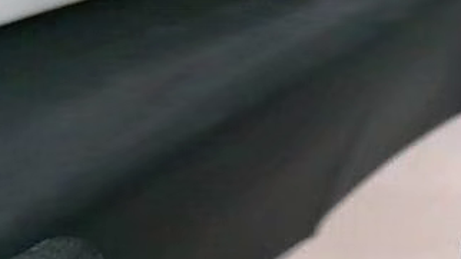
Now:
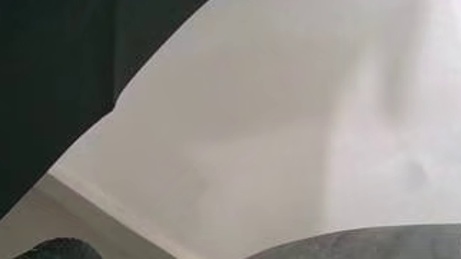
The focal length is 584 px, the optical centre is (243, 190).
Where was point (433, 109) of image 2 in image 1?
out of view
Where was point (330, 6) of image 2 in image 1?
out of view
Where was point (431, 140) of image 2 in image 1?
out of view
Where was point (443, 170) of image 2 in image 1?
out of view
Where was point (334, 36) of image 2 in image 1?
out of view
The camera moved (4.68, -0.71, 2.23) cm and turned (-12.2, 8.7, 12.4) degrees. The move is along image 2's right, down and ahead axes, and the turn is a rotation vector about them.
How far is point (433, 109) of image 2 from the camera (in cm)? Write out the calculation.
Same point in image 1: out of view, so can't triangulate
Depth by eye ≈ 45.3 cm
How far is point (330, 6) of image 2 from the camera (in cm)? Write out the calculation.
Same point in image 1: out of view, so can't triangulate
Depth by eye ≈ 42.0 cm
